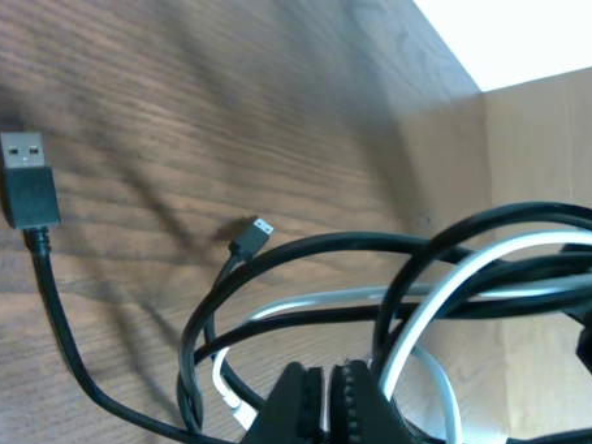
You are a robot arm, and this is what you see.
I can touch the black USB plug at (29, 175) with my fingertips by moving 10.6 centimetres to the left, 2.6 centimetres up and 7.2 centimetres forward.
